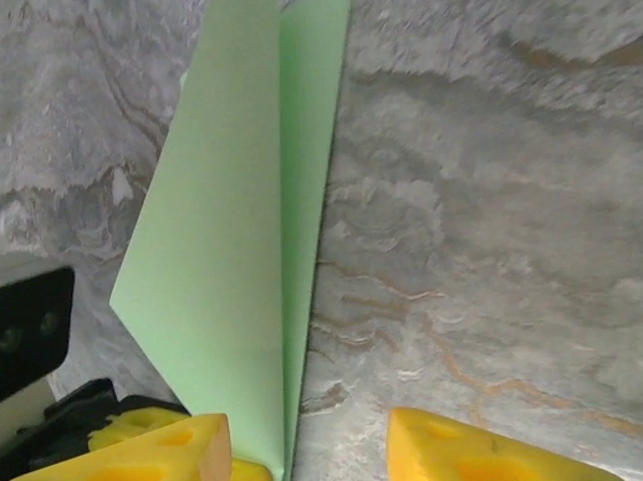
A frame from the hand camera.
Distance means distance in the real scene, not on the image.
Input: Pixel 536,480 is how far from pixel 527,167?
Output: 6.5 centimeters
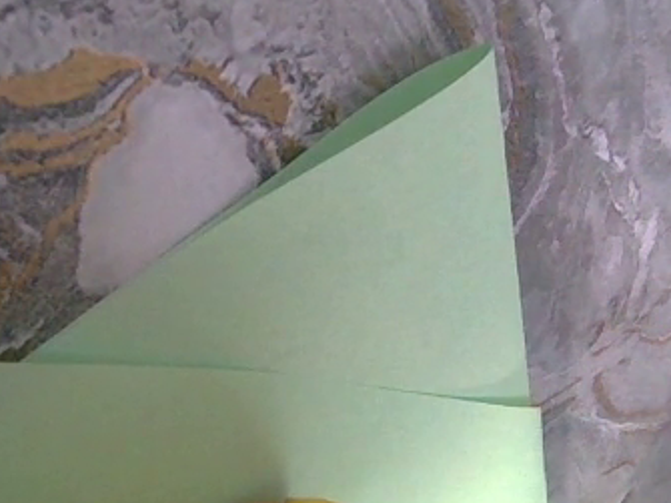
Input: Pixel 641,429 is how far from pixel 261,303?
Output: 12.8 centimeters
